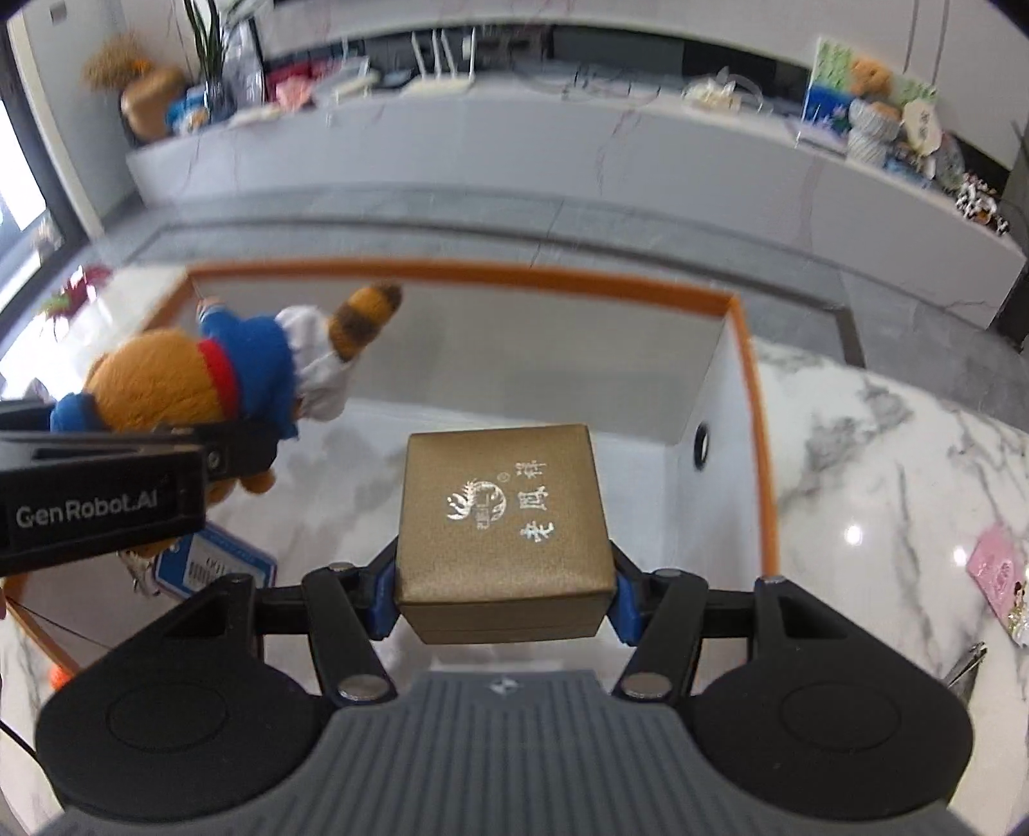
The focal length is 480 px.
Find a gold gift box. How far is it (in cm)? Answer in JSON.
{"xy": [506, 515], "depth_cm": 11.3}
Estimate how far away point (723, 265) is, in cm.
96.1
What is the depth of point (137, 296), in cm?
38.4
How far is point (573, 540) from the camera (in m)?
0.109
